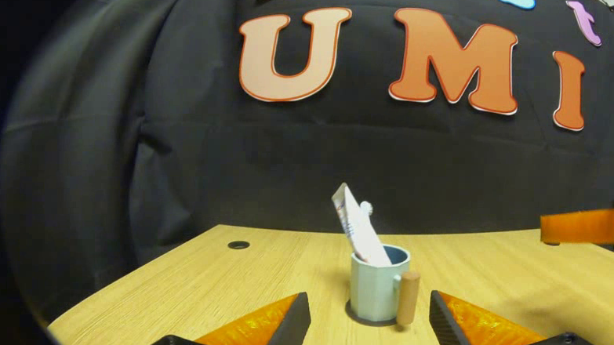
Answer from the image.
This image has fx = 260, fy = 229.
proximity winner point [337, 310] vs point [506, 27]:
Point [337, 310]
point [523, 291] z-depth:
28.1 centimetres
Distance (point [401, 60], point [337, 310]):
68.2 centimetres
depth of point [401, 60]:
59.0 centimetres
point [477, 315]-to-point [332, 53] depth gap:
54.4 centimetres
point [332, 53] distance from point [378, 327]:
71.4 centimetres
